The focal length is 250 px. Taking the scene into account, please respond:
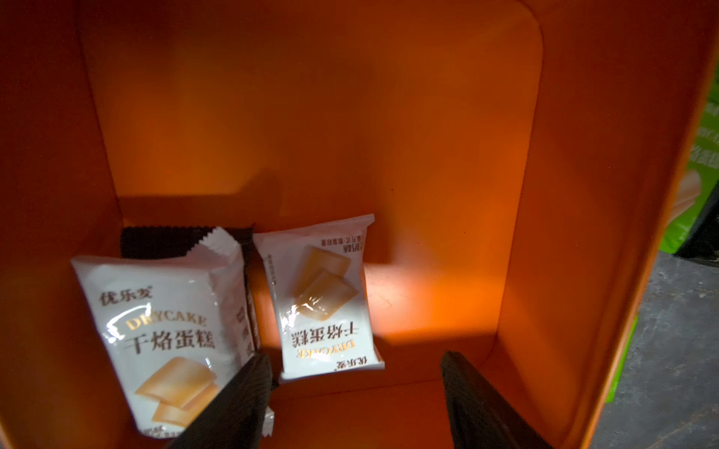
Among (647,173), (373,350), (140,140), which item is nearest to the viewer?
(647,173)

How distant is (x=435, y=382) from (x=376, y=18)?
17.9 cm

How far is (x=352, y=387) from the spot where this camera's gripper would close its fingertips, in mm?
64

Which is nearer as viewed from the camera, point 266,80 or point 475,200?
point 266,80

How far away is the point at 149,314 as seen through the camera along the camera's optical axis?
8.7 centimetres

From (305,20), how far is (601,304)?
0.148 metres

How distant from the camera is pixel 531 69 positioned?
114 mm

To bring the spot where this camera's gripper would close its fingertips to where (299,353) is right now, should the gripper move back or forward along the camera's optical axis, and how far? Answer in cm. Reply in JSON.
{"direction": "forward", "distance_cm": 2.2}

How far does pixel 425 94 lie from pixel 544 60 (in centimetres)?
5.6

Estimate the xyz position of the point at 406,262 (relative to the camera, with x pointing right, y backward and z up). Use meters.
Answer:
(0.026, -0.131, -0.019)

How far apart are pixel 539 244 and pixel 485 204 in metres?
0.029

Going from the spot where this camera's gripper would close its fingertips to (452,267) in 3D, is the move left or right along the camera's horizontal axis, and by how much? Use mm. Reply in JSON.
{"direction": "right", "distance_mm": 51}

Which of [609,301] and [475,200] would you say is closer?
[609,301]

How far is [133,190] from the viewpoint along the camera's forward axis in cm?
10.3

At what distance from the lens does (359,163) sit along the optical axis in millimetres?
114

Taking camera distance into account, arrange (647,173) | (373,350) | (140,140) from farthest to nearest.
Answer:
(373,350) → (140,140) → (647,173)

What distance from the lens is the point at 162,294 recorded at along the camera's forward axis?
85mm

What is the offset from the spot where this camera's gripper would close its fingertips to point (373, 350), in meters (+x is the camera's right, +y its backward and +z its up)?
(0.008, -0.026, -0.007)

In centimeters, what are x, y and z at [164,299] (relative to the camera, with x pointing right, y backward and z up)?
(-6.5, -8.6, -2.4)

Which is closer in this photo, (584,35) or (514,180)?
(584,35)

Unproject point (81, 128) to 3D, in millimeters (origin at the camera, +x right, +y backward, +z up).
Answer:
(-97, -89, 31)

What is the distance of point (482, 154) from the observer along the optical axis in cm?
12.1

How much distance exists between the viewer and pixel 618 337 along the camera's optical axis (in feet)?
0.287

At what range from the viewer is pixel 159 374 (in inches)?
3.67

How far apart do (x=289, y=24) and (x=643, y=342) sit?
11.20 inches

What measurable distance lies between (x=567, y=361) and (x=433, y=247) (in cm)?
7.0

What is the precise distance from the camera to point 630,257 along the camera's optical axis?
8.2 cm
